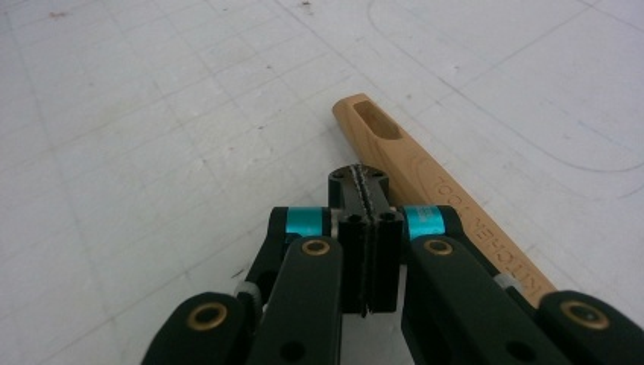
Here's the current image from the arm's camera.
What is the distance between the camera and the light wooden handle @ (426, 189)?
approx. 92 mm
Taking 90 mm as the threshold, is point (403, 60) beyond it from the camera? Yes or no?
yes
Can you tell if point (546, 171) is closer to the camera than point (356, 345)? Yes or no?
no
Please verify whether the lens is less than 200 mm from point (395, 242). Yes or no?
yes
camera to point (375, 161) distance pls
approx. 100 mm
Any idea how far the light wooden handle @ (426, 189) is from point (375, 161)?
approx. 17 mm
